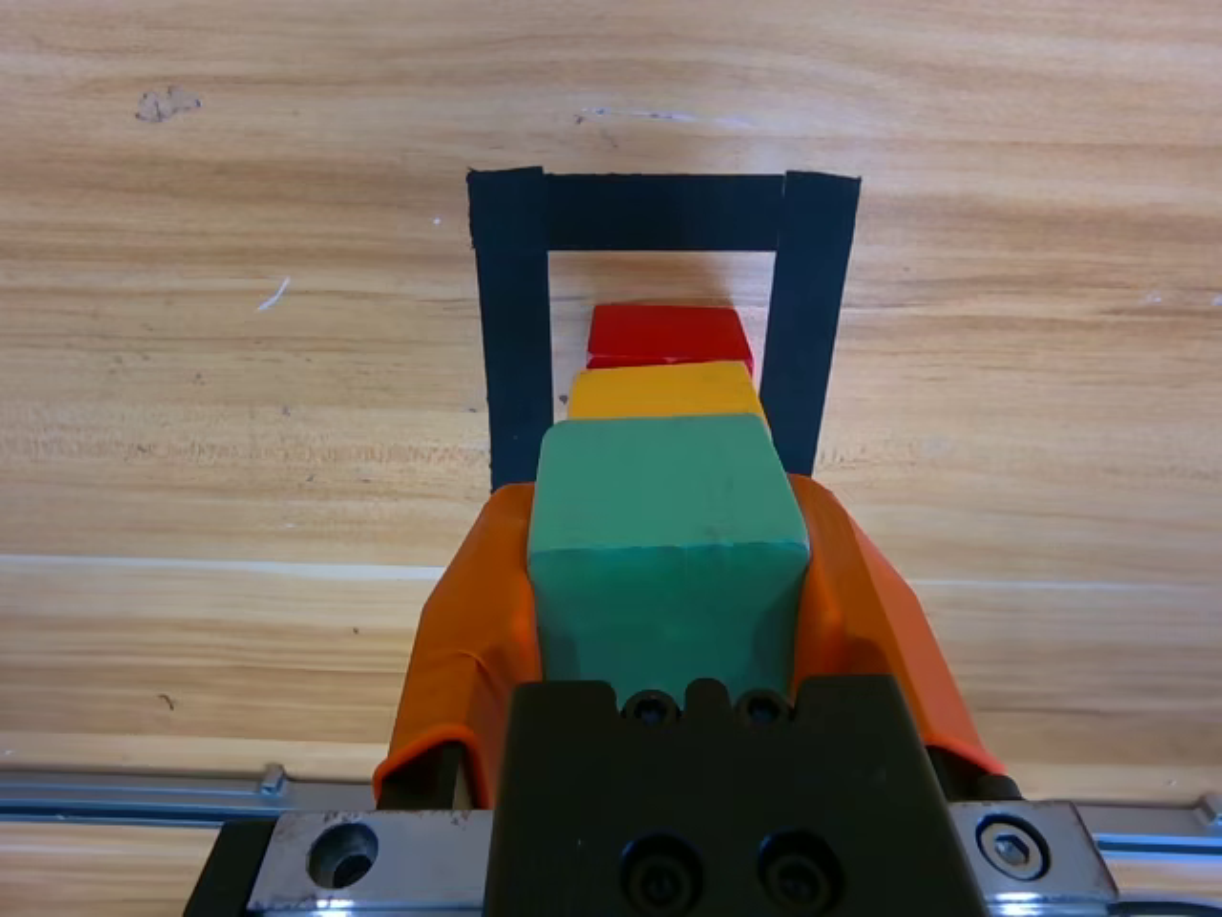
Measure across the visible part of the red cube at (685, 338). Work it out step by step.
Actual size ≈ 4.1 cm
Opposite edges: (591, 333), (747, 342)
Size in pixels = √((747 - 591)² + (342 - 333)²) = 156 px
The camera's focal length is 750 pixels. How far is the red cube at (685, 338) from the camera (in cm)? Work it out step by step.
Depth = focal length · actual size / size in pixels = 750 · 4.1 / 156 = 19.7 cm
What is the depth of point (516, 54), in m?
0.18
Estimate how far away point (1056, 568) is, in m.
0.25
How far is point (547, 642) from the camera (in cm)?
11.8
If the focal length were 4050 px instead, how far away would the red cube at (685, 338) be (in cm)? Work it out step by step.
Depth = focal length · actual size / size in pixels = 4050 · 4.1 / 156 = 106.4 cm
